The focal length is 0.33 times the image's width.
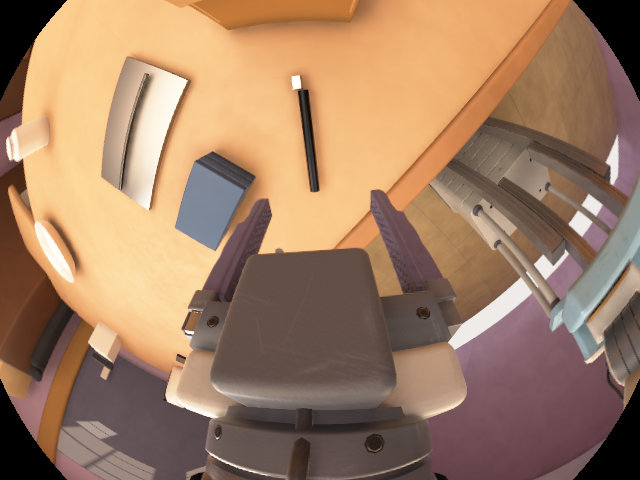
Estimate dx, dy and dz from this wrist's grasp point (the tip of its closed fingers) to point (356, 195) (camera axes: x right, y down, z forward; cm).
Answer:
(6.2, -4.6, 18.3)

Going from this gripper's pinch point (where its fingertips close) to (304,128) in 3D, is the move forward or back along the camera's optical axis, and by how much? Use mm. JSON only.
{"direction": "forward", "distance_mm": 104}

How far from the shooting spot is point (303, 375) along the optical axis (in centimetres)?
2.7

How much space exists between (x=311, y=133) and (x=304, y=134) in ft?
0.033

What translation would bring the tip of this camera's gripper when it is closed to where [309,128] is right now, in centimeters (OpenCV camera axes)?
(-1.5, -12.9, 10.4)

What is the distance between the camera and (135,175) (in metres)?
0.293

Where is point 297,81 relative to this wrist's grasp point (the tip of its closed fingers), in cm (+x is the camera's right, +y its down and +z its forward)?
(-3.1, -18.6, 6.3)

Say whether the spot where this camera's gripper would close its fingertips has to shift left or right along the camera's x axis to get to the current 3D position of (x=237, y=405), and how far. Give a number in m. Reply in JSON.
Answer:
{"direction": "left", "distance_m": 0.020}

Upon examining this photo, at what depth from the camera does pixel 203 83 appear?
22.7cm

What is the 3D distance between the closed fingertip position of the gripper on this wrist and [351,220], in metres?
0.219

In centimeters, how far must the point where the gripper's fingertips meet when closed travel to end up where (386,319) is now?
12.3

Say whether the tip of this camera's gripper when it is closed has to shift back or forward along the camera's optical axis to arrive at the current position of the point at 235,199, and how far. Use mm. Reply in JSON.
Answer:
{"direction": "forward", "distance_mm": 120}

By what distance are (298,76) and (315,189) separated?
176 millimetres

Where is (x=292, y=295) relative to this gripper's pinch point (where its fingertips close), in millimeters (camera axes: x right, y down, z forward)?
(-5, 41, -126)

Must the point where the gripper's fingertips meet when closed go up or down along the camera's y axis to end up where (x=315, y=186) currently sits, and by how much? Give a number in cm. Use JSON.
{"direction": "up", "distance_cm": 5.4}

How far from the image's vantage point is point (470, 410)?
2.053 m

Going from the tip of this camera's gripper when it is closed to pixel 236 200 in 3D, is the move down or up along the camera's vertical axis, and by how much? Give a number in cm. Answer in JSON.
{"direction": "up", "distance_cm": 2.8}

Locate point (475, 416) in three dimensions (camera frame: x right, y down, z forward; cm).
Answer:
(259.4, 294.5, 190.1)

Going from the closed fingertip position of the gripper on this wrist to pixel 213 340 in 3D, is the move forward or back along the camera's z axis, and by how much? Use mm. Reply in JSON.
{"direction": "back", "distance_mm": 112}

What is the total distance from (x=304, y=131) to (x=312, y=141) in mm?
19
